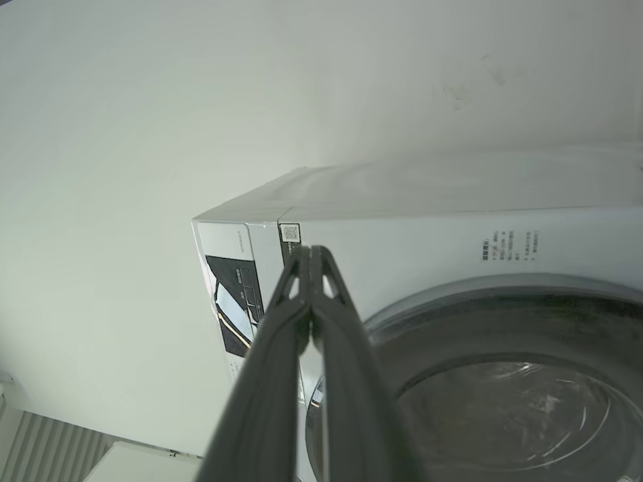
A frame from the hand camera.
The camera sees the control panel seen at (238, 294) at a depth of 43.9 centimeters.
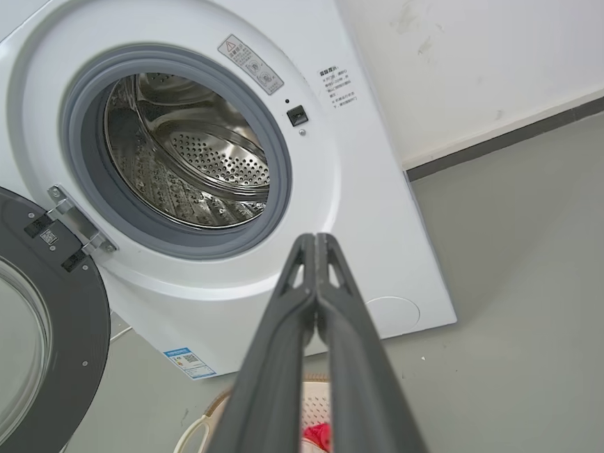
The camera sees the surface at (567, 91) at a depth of 91.0 centimeters.
